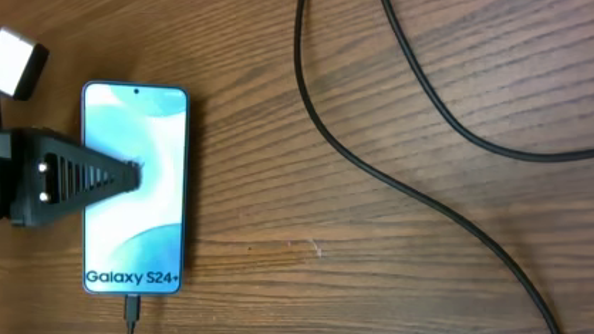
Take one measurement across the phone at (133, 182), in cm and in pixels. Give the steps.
Physical size ≈ 15.7 cm
Endpoints: (130, 294), (136, 85)
Size in pixels = √((136 − 130)² + (294 − 85)²) = 209 px
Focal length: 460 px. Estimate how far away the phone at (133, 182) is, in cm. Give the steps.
Distance = focal length × physical size ÷ size in pixels = 460 × 15.7 ÷ 209 = 34.6 cm
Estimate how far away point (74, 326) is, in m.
0.46
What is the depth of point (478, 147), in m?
0.28
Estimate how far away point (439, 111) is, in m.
0.28
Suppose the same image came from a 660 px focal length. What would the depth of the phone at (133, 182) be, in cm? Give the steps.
Distance = focal length × physical size ÷ size in pixels = 660 × 15.7 ÷ 209 = 49.6 cm
